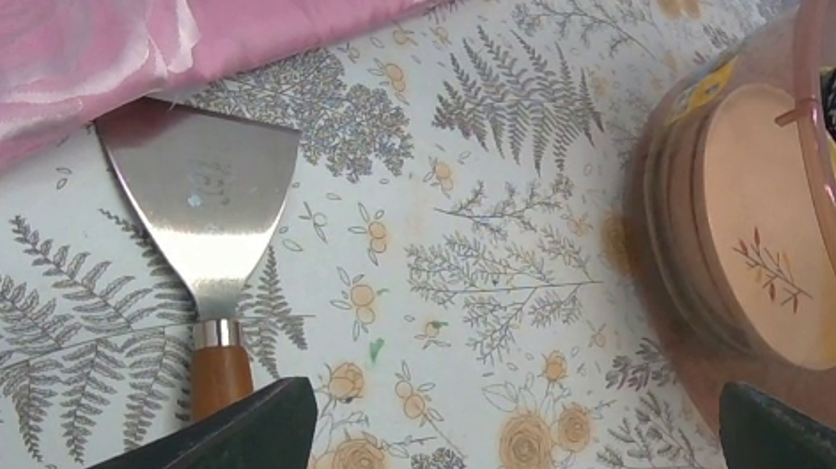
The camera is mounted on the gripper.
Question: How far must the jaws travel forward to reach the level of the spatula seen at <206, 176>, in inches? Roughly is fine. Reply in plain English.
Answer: Moving straight along its axis, the tool tip reaches the level of the spatula seen at <206, 176> after 6 in.

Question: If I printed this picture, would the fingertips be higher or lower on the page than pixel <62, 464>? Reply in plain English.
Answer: In the picture, the fingertips appear higher than pixel <62, 464>.

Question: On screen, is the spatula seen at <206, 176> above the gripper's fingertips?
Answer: Yes.

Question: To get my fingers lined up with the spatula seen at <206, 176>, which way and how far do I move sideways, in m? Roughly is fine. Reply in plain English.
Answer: The lateral offset of the spatula seen at <206, 176> from the gripper fingertips is 0.14 m to the left.

